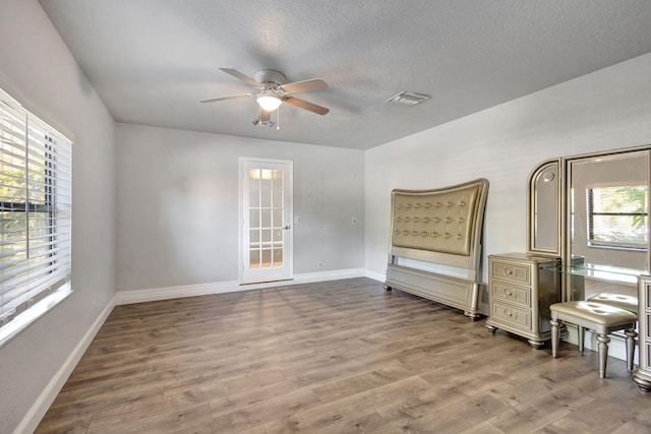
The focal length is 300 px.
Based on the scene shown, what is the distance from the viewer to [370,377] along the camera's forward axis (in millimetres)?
2238

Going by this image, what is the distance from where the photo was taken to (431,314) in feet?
12.0

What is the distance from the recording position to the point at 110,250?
371cm

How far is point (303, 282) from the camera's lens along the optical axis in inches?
207

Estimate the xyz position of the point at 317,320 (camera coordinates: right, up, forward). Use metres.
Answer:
(-0.09, -1.21, 3.44)

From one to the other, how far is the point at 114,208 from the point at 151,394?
288 centimetres

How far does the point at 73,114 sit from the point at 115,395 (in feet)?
7.18

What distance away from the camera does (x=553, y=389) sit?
2082mm

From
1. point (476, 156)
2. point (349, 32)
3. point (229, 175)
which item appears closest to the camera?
point (349, 32)

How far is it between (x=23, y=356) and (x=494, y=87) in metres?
4.14

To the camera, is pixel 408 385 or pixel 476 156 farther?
pixel 476 156

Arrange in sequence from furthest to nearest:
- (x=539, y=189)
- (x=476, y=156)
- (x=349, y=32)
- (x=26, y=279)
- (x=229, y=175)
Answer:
1. (x=229, y=175)
2. (x=476, y=156)
3. (x=539, y=189)
4. (x=349, y=32)
5. (x=26, y=279)

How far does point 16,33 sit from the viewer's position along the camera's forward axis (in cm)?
159

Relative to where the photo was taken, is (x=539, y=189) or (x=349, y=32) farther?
(x=539, y=189)

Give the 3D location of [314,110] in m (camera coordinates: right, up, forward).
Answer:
(-0.10, 1.03, 2.86)

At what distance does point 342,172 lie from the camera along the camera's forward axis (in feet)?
18.6

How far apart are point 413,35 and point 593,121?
1943 millimetres

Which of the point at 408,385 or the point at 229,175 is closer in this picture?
the point at 408,385

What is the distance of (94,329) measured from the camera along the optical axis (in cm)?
295

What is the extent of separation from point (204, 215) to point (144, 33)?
9.44 ft

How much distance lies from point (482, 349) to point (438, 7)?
276 cm

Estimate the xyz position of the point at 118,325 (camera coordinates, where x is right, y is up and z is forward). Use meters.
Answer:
(-2.29, -1.20, 3.27)

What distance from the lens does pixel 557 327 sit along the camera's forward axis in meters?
2.58
